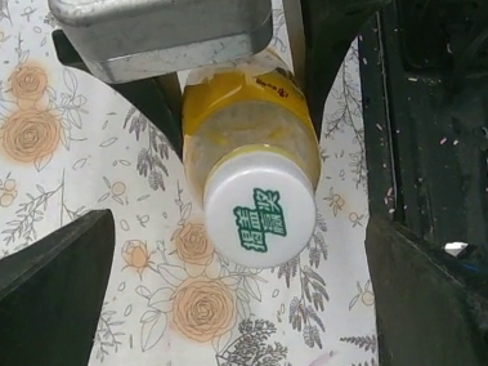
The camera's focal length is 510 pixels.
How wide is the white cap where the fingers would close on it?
~2.8 centimeters
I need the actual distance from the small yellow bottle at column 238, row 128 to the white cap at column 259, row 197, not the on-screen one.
~3.5 centimeters
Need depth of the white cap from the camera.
~12.8 centimeters
